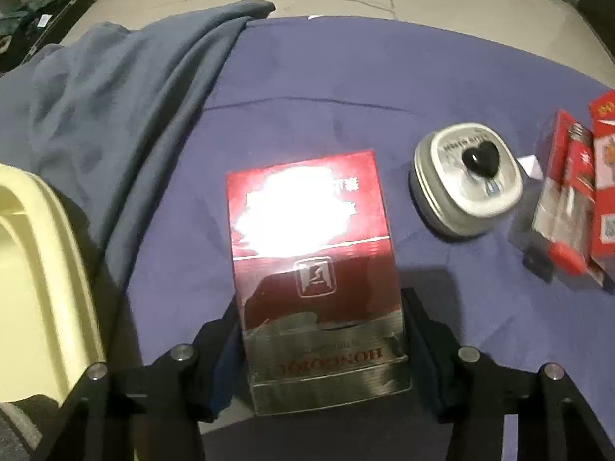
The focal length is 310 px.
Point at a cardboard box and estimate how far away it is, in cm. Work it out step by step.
Location: (314, 268)
Opposite edges: (236, 295), (396, 271)
Apparent size = √((396 − 236)² + (295 − 271)²) = 162 px
Actual size ≈ 5.3 cm
Depth = focal length × actual size / apparent size = 310 × 5.3 / 162 = 10.1 cm
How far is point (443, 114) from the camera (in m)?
0.15
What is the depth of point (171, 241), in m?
0.14
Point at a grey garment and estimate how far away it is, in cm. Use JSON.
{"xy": [99, 115], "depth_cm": 14.4}
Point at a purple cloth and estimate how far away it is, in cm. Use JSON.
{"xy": [301, 89], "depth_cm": 15.7}
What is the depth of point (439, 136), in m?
0.12
